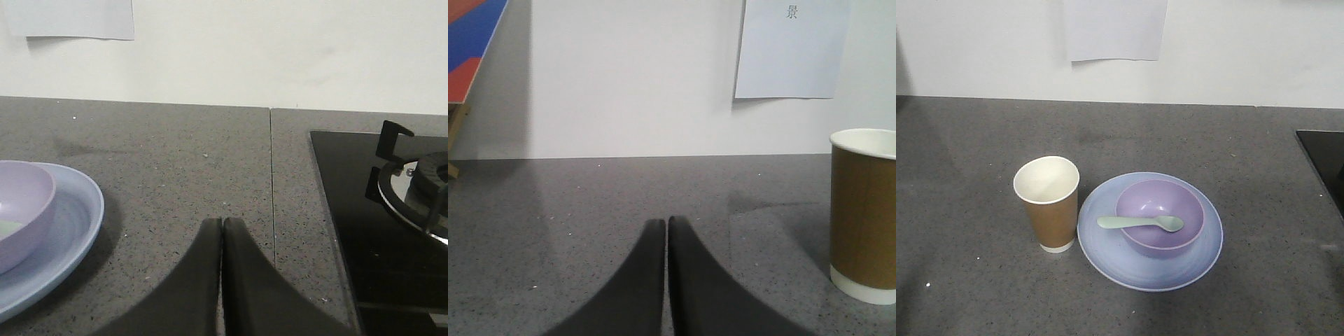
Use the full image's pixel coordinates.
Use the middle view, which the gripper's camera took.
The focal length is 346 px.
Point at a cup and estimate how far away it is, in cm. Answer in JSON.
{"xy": [864, 213], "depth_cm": 27.2}
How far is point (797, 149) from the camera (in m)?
0.712
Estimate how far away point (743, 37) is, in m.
0.629
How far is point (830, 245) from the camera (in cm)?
32.0
